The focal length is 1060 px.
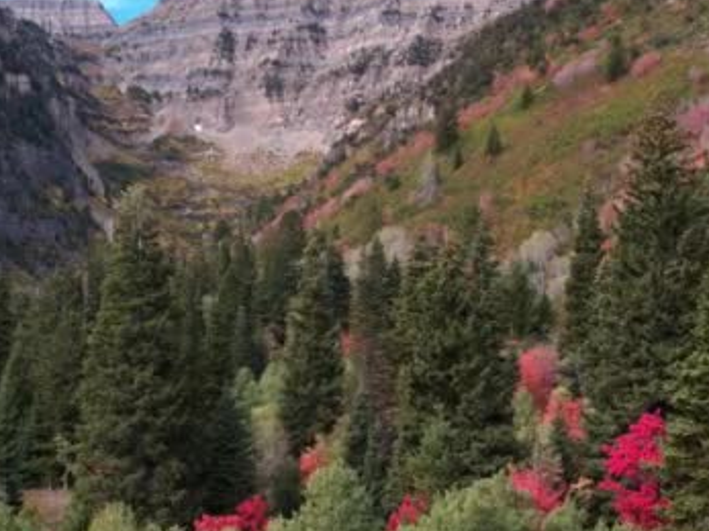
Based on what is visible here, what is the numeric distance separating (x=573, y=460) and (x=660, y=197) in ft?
37.5

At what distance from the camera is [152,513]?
163 feet

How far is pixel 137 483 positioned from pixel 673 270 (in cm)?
2640

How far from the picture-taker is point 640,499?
35977 millimetres

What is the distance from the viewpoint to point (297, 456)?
6853 centimetres

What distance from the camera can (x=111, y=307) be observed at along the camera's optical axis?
52694mm

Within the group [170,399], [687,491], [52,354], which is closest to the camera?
[687,491]

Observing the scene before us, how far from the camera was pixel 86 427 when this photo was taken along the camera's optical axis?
51.0 metres

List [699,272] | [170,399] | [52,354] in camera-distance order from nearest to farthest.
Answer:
[699,272] → [170,399] → [52,354]

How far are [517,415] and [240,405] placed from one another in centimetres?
1986

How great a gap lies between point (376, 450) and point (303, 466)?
11.3 metres

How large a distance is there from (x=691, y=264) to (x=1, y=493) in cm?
4806

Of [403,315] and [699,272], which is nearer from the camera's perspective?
[699,272]

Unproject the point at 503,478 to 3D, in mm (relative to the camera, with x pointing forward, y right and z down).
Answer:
(35187, 4966, 7114)

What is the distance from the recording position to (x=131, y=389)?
5085cm

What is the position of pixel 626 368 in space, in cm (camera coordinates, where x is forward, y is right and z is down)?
(4071, 1044, 397)

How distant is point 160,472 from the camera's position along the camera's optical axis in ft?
164

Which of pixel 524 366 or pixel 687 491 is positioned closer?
pixel 687 491

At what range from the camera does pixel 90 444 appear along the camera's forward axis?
5089cm

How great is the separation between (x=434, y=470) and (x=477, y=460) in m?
1.78

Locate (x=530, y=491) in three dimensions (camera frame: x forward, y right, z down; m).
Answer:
(38.27, 6.36, 8.18)

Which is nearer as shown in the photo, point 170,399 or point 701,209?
point 701,209

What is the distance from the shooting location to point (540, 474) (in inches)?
1694
